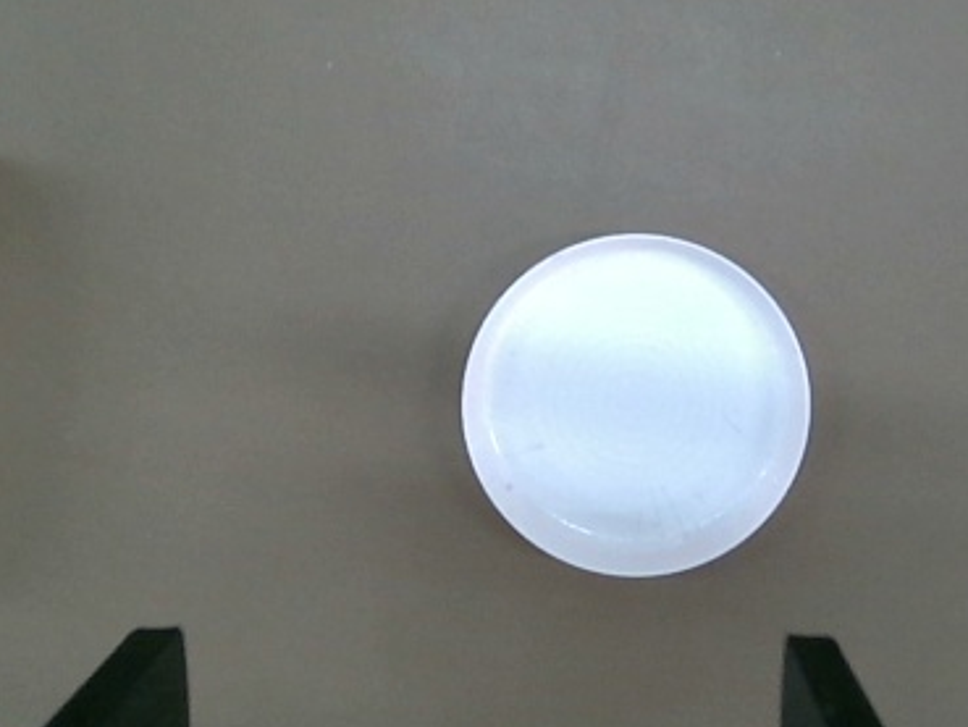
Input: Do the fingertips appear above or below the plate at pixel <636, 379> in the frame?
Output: below
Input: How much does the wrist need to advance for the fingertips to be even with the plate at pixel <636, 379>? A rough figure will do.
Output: 15 in
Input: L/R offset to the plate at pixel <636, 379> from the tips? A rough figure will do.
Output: right 2 in
